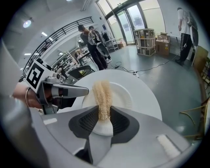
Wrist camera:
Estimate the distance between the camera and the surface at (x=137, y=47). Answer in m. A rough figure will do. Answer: approximately 1.42 meters
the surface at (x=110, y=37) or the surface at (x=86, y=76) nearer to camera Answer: the surface at (x=86, y=76)
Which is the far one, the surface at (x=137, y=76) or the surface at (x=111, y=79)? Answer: the surface at (x=137, y=76)
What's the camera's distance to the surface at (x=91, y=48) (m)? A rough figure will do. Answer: approximately 1.20 meters
